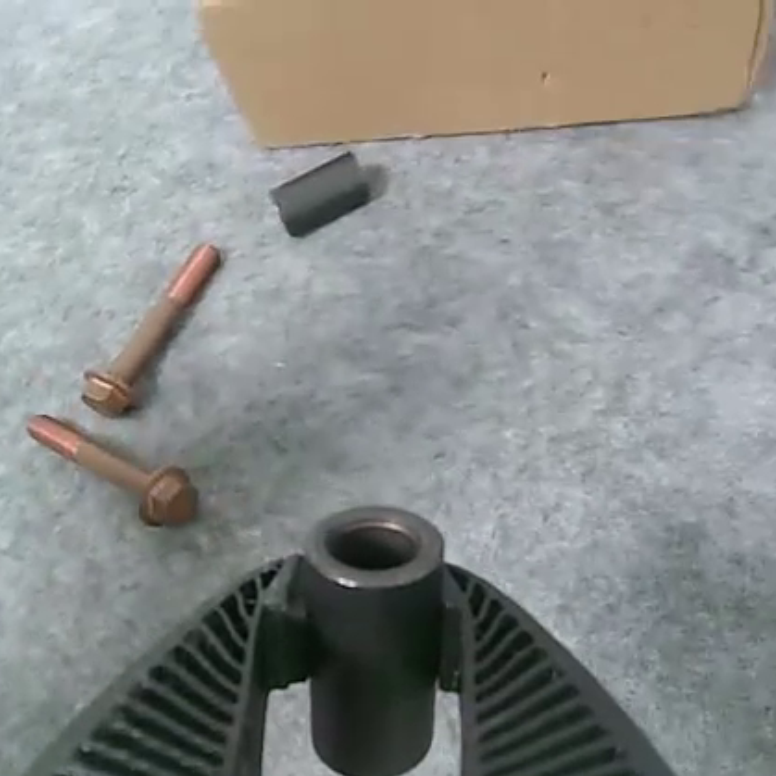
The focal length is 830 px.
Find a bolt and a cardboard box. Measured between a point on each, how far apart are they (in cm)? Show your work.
Bolt: pixel (165, 489), depth ~ 25.7 cm
Cardboard box: pixel (313, 69), depth ~ 29.9 cm
Gap in the image plane ~ 15.3 cm
Depth gap = 29.9 - 25.7 = 4.2 cm
Total distance = sqrt(gap in the image plane**2 + depth gap**2) = sqrt(15.3**2 + 4.2**2) = 15.9 cm
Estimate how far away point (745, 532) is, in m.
0.232
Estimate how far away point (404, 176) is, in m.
0.317
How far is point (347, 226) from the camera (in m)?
0.311
